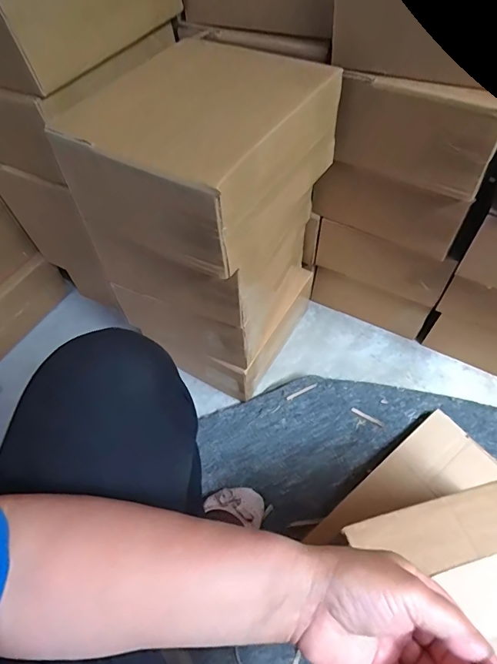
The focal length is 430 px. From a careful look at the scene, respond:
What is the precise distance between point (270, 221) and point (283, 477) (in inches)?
16.86

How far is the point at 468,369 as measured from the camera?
0.85 metres

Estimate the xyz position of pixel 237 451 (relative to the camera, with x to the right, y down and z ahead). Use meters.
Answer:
(-0.019, 0.208, 0.745)

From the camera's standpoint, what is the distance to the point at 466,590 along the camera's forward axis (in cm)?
41.3

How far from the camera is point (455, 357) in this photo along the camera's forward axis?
0.86 m

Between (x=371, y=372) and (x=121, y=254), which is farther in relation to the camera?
(x=371, y=372)

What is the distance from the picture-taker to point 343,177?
0.65 meters

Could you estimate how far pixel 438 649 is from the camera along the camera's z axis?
0.29 m

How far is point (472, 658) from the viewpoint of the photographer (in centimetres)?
25.9

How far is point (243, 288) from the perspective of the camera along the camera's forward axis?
54.2 centimetres

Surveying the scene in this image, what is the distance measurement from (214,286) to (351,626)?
37.9cm

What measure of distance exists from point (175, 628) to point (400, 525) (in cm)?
26.8

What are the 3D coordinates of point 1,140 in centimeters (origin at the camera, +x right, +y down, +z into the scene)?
(-37.6, -29.1, 65.2)

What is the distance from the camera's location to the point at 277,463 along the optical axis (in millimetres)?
733

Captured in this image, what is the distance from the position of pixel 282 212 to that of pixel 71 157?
0.25 metres

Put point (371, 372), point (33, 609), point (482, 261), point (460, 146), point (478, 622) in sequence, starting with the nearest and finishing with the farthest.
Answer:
1. point (33, 609)
2. point (478, 622)
3. point (460, 146)
4. point (482, 261)
5. point (371, 372)

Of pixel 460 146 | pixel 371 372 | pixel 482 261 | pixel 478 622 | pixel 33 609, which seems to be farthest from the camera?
pixel 371 372

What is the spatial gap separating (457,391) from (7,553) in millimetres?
787

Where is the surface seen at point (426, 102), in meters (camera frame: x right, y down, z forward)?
(0.207, -0.266, 0.499)

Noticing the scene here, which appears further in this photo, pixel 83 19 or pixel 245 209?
pixel 83 19

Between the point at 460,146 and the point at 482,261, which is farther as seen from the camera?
the point at 482,261

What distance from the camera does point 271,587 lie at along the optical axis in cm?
27.0

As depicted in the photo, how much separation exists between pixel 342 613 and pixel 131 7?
89.8 centimetres
